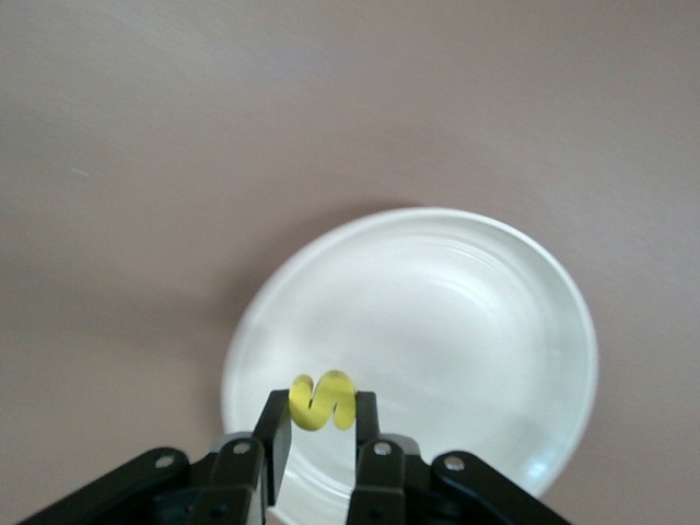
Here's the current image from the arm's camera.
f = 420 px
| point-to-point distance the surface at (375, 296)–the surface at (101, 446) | 17.2 cm |
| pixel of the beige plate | (459, 317) |
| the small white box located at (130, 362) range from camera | not in this picture |
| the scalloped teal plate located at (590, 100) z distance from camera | not in the image |
